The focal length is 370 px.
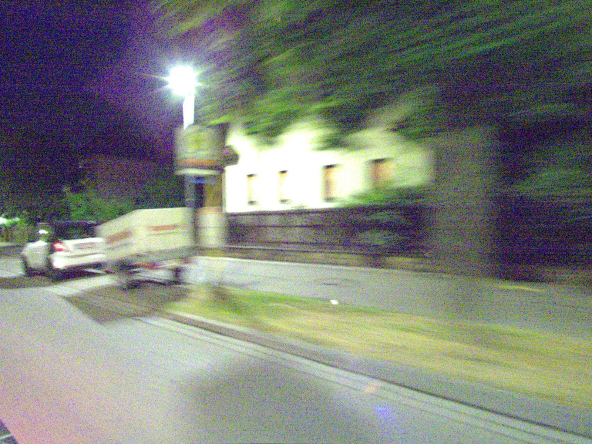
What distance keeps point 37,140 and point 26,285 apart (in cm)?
2049

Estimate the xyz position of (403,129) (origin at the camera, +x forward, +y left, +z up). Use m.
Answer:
(6.35, -1.78, 1.51)

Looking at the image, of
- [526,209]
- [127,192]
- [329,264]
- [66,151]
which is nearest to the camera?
[526,209]

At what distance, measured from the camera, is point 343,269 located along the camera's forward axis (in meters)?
9.33

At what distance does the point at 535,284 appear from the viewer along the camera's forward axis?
22.7 ft

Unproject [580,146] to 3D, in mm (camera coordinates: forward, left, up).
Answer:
(6708, -4845, 1260)

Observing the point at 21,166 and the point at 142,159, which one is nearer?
the point at 21,166

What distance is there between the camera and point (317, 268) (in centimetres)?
944

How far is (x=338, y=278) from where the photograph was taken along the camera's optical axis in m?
8.13

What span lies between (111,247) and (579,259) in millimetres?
9255

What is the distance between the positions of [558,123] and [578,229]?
4686 millimetres

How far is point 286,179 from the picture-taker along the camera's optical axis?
603 inches

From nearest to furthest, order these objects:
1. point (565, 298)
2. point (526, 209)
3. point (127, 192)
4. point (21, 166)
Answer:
point (565, 298) < point (526, 209) < point (21, 166) < point (127, 192)

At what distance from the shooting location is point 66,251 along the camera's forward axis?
9.09m

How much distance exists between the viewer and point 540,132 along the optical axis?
32.5ft

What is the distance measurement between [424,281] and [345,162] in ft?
21.8

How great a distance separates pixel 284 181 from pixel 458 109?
1176cm

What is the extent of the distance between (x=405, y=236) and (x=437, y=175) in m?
4.31

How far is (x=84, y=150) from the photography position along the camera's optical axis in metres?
32.0

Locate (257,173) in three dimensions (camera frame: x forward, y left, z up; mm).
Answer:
(15864, 1675, 2032)

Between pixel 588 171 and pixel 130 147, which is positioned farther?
pixel 130 147

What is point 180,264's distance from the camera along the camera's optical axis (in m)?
7.86

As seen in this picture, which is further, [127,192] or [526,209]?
[127,192]
